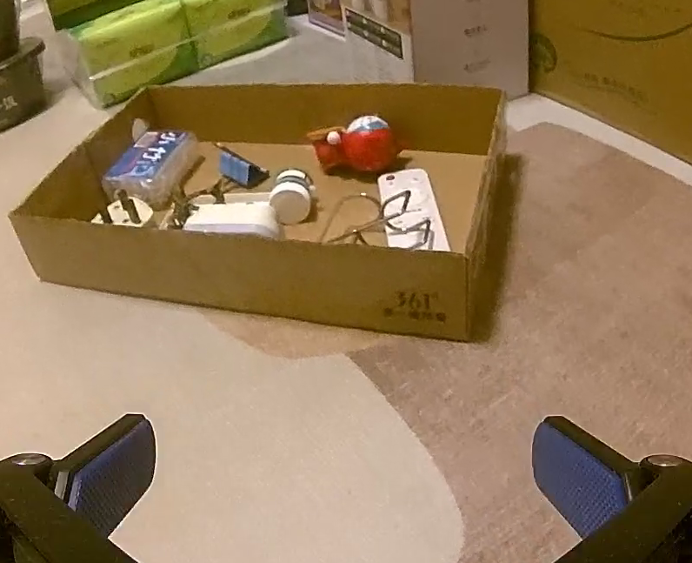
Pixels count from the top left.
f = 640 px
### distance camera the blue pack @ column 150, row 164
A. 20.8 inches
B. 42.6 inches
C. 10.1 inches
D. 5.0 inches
A. 20.8 inches

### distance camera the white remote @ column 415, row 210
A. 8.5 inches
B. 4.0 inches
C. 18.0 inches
C. 18.0 inches

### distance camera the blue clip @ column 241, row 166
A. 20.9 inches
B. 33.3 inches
A. 20.9 inches

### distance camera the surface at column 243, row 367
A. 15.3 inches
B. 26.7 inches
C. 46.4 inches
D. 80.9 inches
A. 15.3 inches

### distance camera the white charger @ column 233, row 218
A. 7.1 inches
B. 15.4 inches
B. 15.4 inches

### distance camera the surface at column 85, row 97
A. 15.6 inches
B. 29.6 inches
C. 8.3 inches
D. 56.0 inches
B. 29.6 inches

